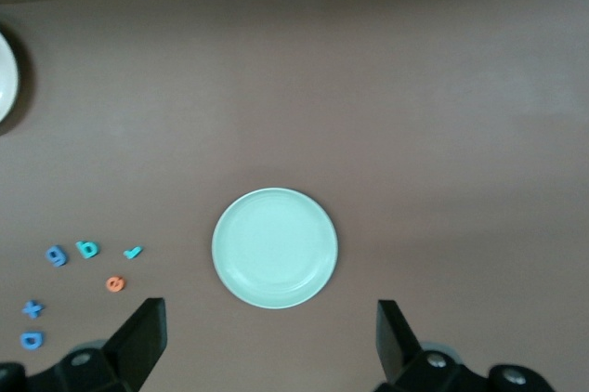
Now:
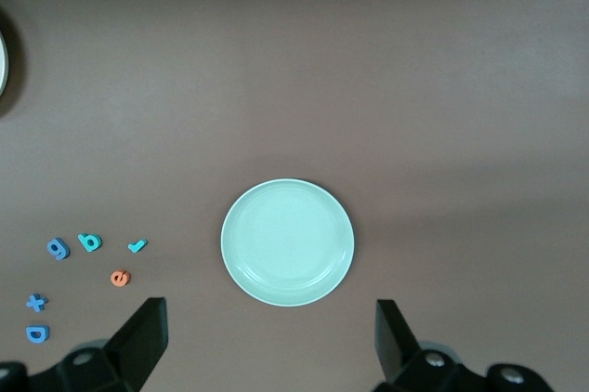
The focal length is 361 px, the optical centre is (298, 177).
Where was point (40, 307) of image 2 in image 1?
[36, 313]
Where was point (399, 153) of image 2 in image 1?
[377, 165]
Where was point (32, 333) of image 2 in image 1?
[26, 340]
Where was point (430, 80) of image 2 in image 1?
[403, 98]
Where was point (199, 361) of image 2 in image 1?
[190, 365]
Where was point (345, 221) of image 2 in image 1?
[329, 228]
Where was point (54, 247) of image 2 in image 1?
[52, 254]
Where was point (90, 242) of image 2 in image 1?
[88, 249]
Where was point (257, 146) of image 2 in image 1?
[247, 158]
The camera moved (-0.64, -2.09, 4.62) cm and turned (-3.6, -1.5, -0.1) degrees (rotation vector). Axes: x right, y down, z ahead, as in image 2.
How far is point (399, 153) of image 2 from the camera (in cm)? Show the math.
In image 1: (377, 165)
Lens distortion: small
Corrected for the turn = (377, 165) rotated by (3.6, 1.5, 0.1) degrees = (387, 142)
Shift in x = 387 - 399 = -12 px
Pixels from centre = 387 - 298 = 89 px
Depth = (focal length * move right - pixels from centre * move ahead) / shift = (361 * (-0.64) - 89 * 4.62) / (-12) = (-231.04 - 411.18) / (-12) = -642.22 / (-12) = 53.5 cm
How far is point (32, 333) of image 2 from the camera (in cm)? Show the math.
In image 1: (26, 340)
Lens distortion: small
Corrected for the turn = (26, 340) rotated by (3.6, 1.5, 0.1) degrees = (47, 310)
Shift in y = 310 - 333 = -23 px
Pixels from centre = 310 - 177 = 133 px
Depth = (focal length * move down - pixels from centre * move ahead) / shift = (361 * (-2.09) - 133 * 4.62) / (-23) = (-754.49 - 614.46) / (-23) = -1368.95 / (-23) = 59.5 cm
